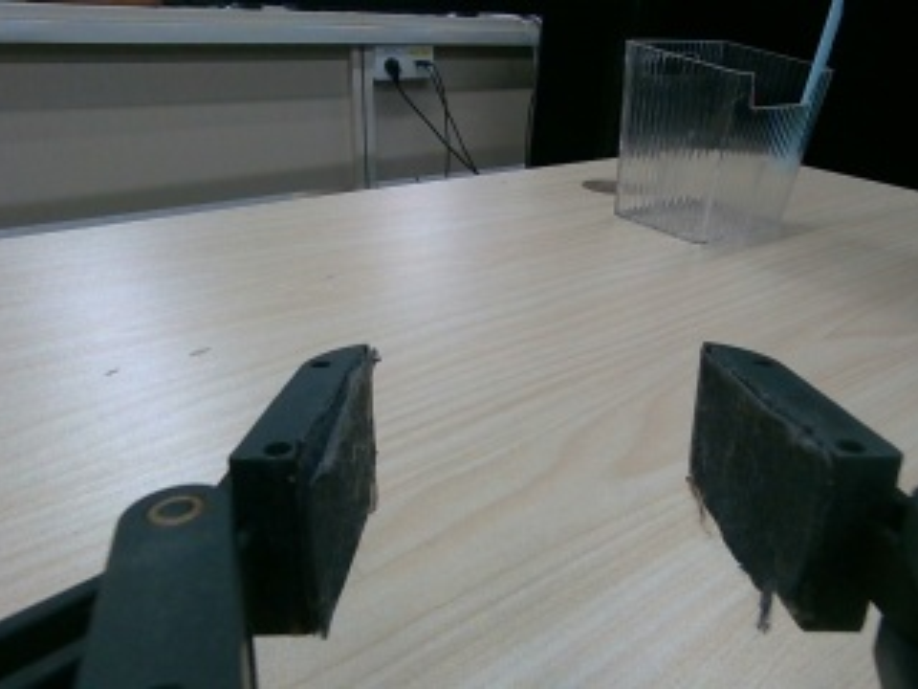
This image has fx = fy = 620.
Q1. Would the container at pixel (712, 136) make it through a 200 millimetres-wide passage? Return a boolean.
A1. True

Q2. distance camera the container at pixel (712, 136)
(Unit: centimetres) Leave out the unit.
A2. 36.8

